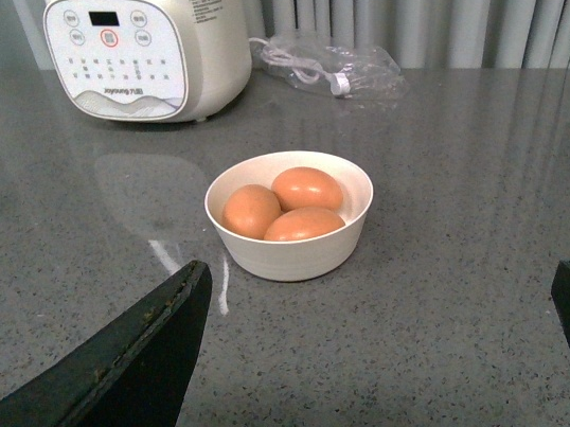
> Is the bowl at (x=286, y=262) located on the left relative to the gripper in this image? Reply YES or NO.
YES
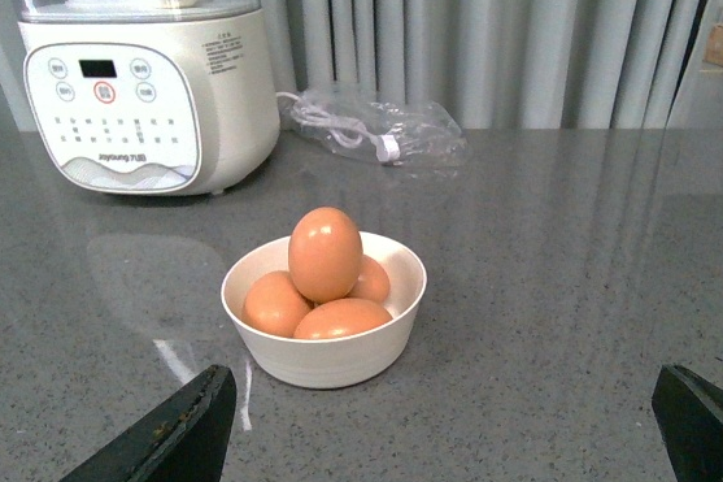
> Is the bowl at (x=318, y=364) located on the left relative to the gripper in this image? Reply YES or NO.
YES
